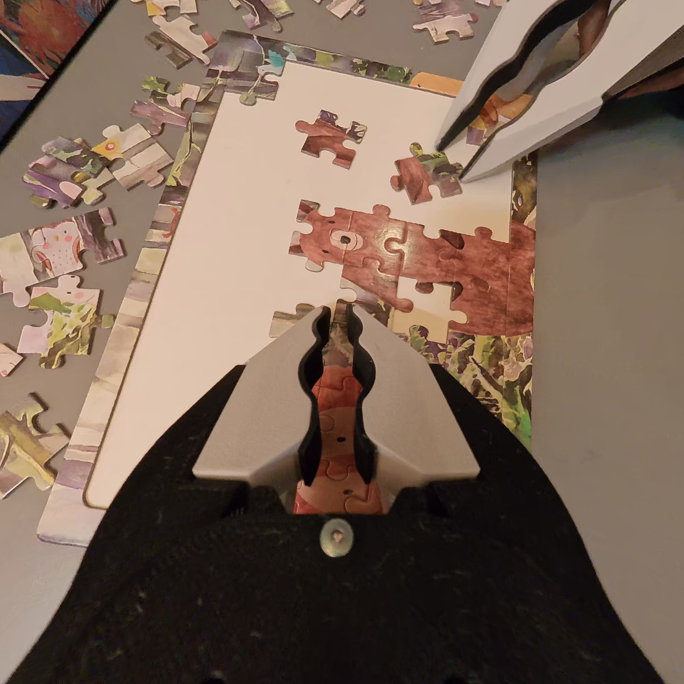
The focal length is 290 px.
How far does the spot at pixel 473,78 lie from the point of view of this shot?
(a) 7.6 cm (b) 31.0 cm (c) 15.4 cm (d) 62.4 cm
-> (c) 15.4 cm
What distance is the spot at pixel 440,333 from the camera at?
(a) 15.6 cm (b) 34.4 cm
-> (a) 15.6 cm
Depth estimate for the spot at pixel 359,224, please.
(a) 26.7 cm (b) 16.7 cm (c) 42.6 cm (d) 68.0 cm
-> (b) 16.7 cm
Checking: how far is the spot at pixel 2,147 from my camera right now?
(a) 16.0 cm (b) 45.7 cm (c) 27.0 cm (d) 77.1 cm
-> (a) 16.0 cm
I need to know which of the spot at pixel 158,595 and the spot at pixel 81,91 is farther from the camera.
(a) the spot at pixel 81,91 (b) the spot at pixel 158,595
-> (a) the spot at pixel 81,91
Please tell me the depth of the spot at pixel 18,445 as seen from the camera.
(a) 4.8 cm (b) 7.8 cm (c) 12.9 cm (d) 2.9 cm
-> (c) 12.9 cm
